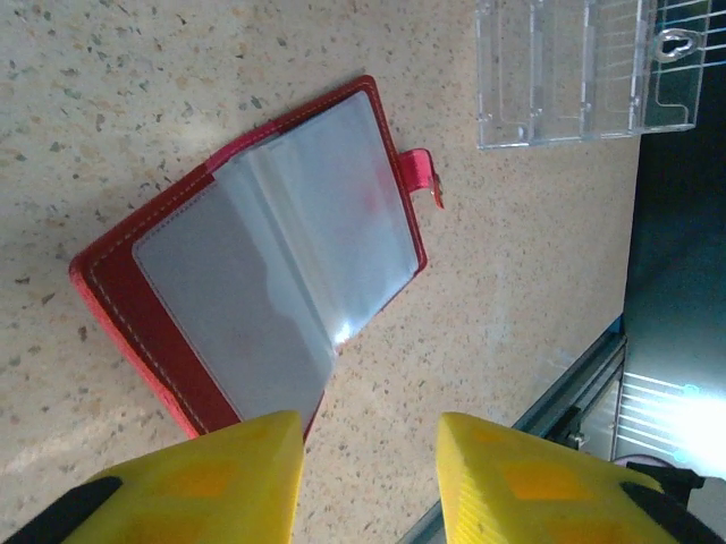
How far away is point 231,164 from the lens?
14.8cm

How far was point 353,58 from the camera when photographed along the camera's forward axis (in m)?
0.19

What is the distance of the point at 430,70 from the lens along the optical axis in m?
0.23

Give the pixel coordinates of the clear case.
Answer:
(568, 68)

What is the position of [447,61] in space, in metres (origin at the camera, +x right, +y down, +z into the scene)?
(0.047, -0.116, 0.242)

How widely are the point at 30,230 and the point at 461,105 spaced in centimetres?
22.1

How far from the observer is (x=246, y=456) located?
7.0 cm

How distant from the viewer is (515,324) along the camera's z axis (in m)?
0.36

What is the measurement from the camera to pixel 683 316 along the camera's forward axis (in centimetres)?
61.1

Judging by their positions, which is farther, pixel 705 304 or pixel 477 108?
pixel 705 304

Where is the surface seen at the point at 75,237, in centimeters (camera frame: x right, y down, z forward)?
(-8.3, -1.0, 12.6)

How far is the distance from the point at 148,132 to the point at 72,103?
0.02m

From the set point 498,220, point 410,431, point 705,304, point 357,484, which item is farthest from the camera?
point 705,304

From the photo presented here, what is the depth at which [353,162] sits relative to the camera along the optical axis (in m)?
0.19

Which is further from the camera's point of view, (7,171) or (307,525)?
(307,525)

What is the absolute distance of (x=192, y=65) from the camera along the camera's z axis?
143 mm

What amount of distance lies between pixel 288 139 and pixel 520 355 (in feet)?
0.96

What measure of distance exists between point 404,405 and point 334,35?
0.20 metres
